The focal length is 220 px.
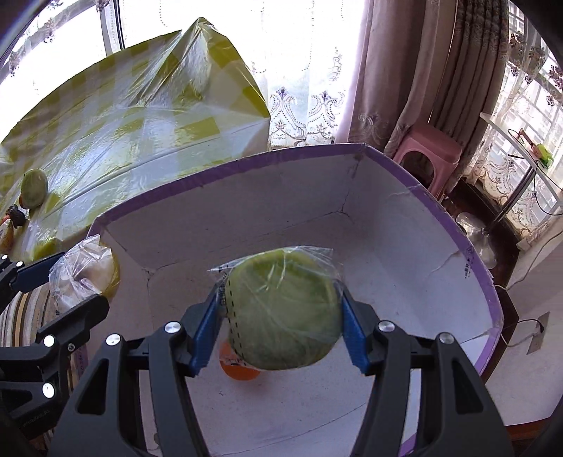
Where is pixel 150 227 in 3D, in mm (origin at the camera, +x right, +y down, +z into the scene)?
(-133, -4, 194)

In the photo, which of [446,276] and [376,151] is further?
[376,151]

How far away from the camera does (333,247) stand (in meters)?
0.271

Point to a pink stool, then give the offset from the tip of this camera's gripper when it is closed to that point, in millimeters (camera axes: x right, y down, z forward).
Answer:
[428, 155], offset (657, -379, 633)

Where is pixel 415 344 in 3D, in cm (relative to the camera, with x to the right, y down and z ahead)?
(5.3, 4.5, 6.5)

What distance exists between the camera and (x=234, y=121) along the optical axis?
0.244m

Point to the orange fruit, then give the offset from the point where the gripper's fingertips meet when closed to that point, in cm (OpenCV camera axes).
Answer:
(239, 369), offset (-3.7, 8.4, 3.1)

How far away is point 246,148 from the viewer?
0.210 m

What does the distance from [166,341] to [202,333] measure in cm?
1.6

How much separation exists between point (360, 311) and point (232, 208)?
17.6 centimetres

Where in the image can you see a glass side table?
(509, 136)

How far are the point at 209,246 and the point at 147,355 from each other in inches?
8.01

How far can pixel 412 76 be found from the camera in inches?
23.54

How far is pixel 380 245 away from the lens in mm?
255

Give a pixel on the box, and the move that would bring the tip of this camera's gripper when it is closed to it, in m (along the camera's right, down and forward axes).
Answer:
(218, 179), offset (-0.059, -0.085, 0.065)

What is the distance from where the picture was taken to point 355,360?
0.239 ft

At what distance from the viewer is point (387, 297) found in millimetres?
227

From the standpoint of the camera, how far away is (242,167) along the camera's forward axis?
0.197 meters

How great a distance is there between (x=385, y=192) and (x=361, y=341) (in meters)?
0.192

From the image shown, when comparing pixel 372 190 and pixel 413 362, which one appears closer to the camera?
pixel 413 362

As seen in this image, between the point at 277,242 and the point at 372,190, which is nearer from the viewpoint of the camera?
the point at 372,190
